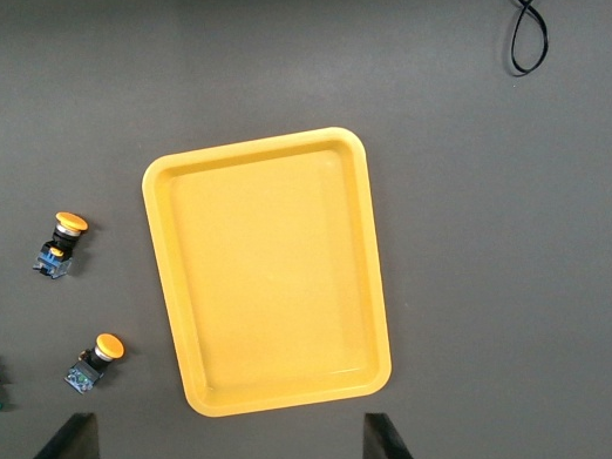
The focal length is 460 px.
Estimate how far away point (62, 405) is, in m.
0.628
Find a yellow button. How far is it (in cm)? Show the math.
Location: (111, 346)
Opposite edges: (99, 335), (120, 356)
Size in the image = √((120 − 99)² + (356 − 335)²) = 30 px
Actual size ≈ 3.8 cm
Depth = focal length × actual size ÷ size in the image = 460 × 3.8 ÷ 30 = 58.3 cm
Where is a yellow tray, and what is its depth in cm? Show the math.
Location: (263, 223)
Opposite edges: (249, 142), (291, 405)
Size in the image = √((291 − 249)² + (405 − 142)²) = 266 px
Actual size ≈ 33.1 cm
Depth = focal length × actual size ÷ size in the image = 460 × 33.1 ÷ 266 = 57.2 cm
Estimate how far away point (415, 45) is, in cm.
52.7
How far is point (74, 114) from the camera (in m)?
0.553
